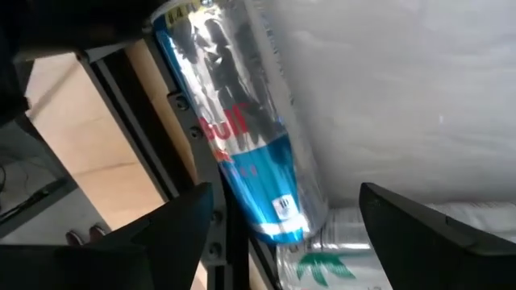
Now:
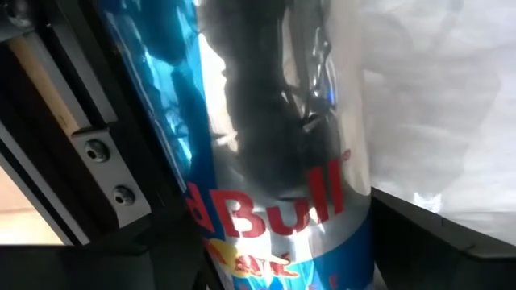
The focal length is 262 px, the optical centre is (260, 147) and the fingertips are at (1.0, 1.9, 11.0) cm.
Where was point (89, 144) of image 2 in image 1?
[178, 99]
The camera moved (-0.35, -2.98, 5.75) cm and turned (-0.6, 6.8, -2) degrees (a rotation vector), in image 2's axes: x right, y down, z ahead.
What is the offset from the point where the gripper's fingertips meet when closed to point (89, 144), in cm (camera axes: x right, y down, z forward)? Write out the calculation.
In image 1: (178, 99)
Lens distortion: small
Without the rotation = (178, 99) rotated by (0.6, -6.8, 2) degrees = (144, 90)
Disparity in x = 144 - 89 = 55 px
Pixels from centre = 144 - 260 = -116 px
Depth = (focal length * move right - pixels from centre * move ahead) / disparity = (262 * (-0.35) - (-116) * 5.75) / 55 = (-91.7 - (-667)) / 55 = 575.3 / 55 = 10.5 cm
Right of the camera = (x - centre x) * depth / focal length = (89 - 260) * 10.5 / 262 = -6.9 cm
Down from the camera = (y - centre y) * depth / focal length = (144 - 147) * 10.5 / 262 = -0.1 cm
Offset = (right, down, depth) - fingertips = (-6.9, -0.1, 10.5) - (1.0, 1.9, 11.0) = (-7.9, -2.0, -0.5) cm
Would closing now pinch that exact spot? no
